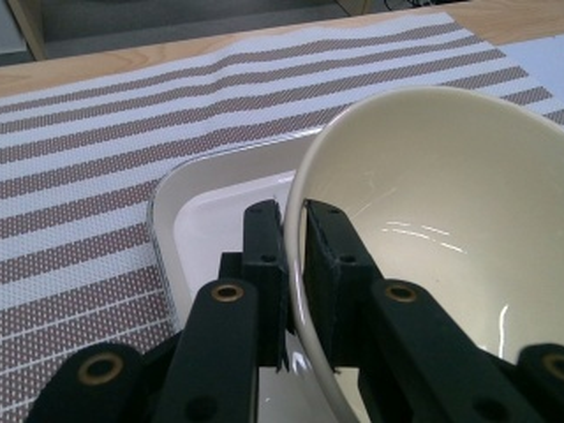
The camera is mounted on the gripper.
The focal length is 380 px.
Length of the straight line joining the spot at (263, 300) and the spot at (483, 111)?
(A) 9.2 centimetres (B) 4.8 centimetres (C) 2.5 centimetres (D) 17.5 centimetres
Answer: A
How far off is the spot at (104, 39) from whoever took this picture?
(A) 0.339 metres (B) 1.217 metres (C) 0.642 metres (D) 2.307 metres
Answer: B
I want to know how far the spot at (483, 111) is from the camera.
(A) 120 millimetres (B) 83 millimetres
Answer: A
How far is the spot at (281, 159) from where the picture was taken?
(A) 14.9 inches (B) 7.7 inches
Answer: B
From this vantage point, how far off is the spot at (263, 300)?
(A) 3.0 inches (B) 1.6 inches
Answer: A
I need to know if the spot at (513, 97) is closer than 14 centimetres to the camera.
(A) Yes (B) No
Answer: B
